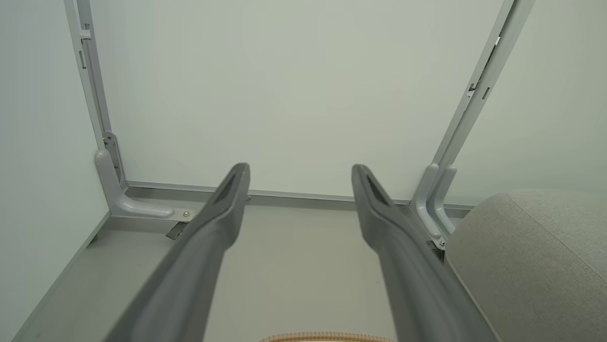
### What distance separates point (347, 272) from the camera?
around 665 millimeters

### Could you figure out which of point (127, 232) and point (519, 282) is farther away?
point (127, 232)

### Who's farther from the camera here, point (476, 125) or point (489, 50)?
point (476, 125)

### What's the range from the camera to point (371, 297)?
around 621 millimeters

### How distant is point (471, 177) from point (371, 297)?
around 512 millimeters

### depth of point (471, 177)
around 830 millimeters

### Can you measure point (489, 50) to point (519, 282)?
around 533 millimeters

